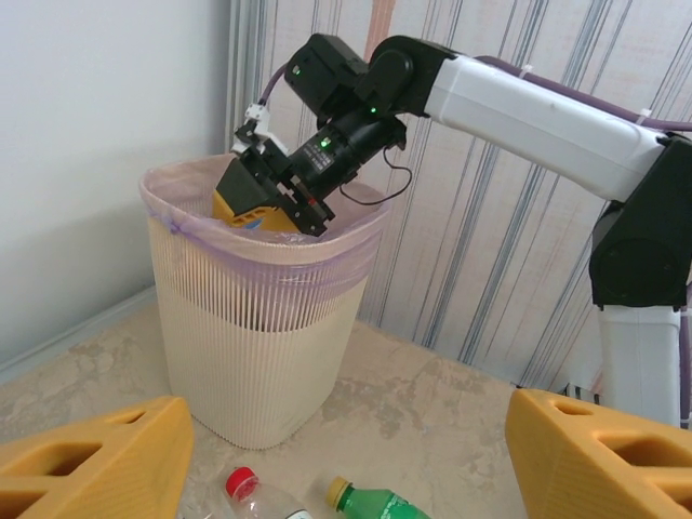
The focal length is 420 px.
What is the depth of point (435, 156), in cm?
70.1
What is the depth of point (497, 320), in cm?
75.3
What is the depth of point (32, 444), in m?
0.07
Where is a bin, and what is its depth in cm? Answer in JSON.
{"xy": [257, 305], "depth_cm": 40.0}
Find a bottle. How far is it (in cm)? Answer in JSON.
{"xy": [255, 500], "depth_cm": 45.7}
